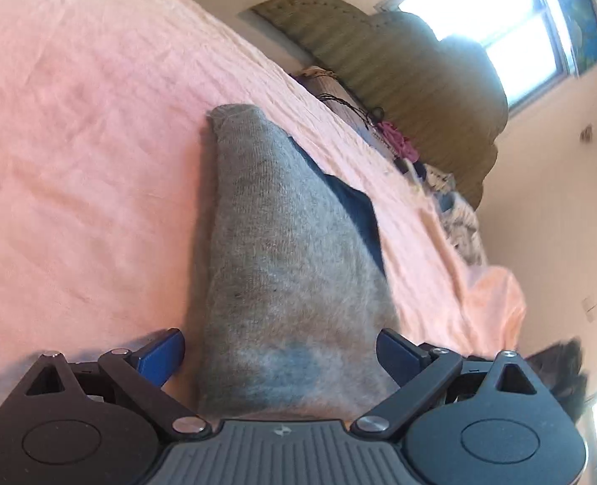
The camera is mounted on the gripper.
From this vantage point, how far off is the padded olive headboard at 403,67? I need it in mm. Leave out the unit. 1318
From this vantage point, how far off is the grey knit garment at 282,247? I need it in mm. Leave out the unit. 175
From this vantage point, how far off is the pink bedsheet at 68,155? I need it in mm. Leave out the unit. 145
